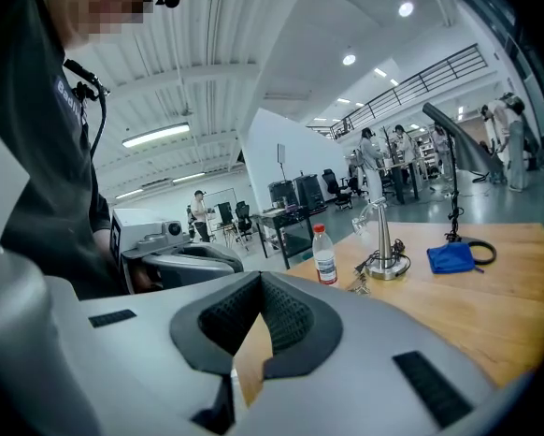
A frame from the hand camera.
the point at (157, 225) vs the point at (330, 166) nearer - The point at (157, 225)
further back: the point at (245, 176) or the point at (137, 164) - The point at (245, 176)
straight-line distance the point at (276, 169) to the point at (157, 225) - 3.42 metres
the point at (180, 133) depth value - 2.37 metres
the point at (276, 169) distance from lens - 3.35 metres
